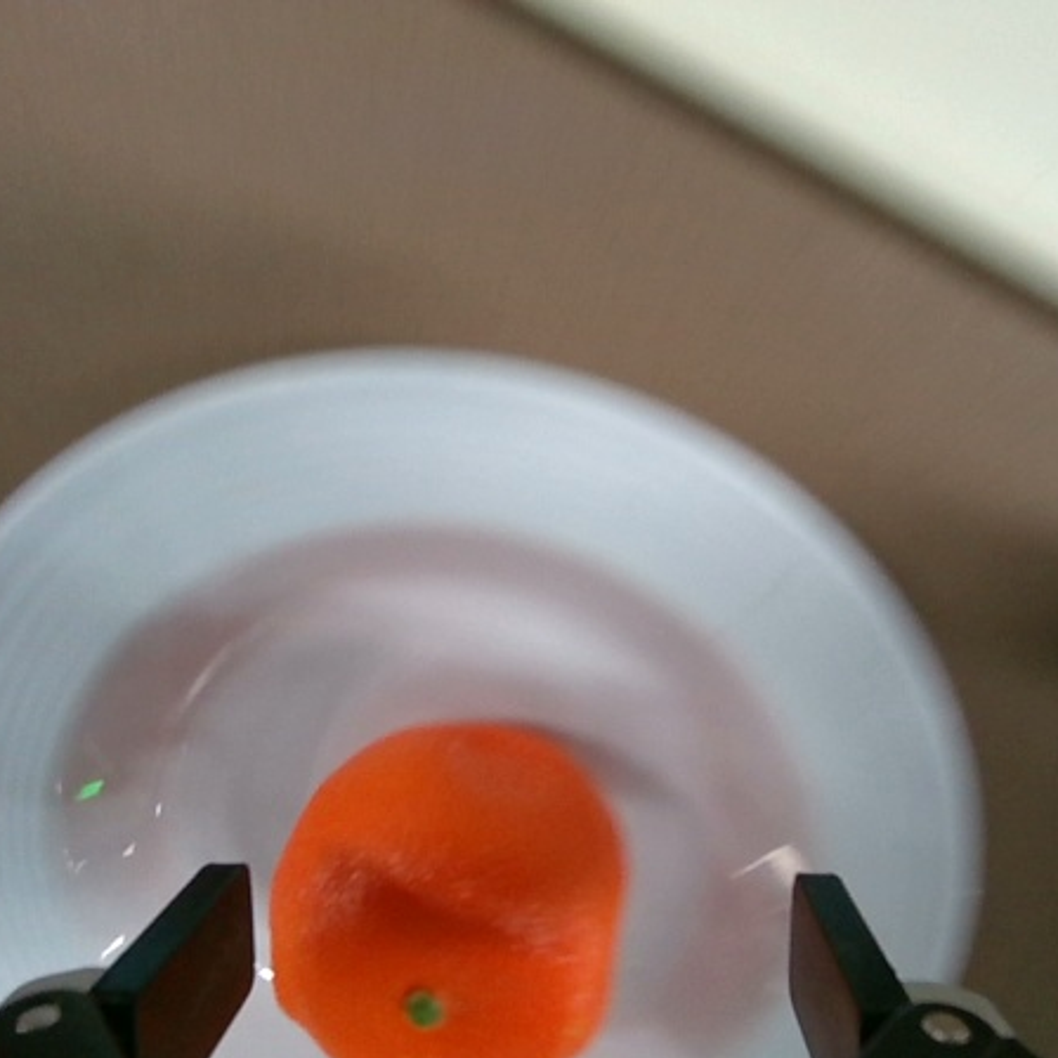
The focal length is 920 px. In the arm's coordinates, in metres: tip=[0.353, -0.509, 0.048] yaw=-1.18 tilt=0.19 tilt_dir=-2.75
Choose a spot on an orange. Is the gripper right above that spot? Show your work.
Orange: at (447, 910)
Going straight down, the gripper lands at: (523, 923)
Error right in the image ≈ -0.013 m
Error up in the image ≈ 0.008 m
Image right, in the arm's axes = (cos(yaw), sin(yaw)) = (cos(-1.18), sin(-1.18)) = (0.381, -0.925)
Image up, in the arm's axes = (-sin(yaw), cos(yaw)) = (0.925, 0.381)
Move = error right × image right + error up × image up = -0.013 × (0.381, -0.925) + 0.008 × (0.925, 0.381) = (0.002, 0.015) m
New position = tip + move = (0.353, -0.509) + (0.002, 0.015) = (0.355, -0.494) m
Distance to move = √(0.002² + 0.015²) = 0.015 m
Lined up (within 0.02 m)? 0.015 < 0.02, so yes
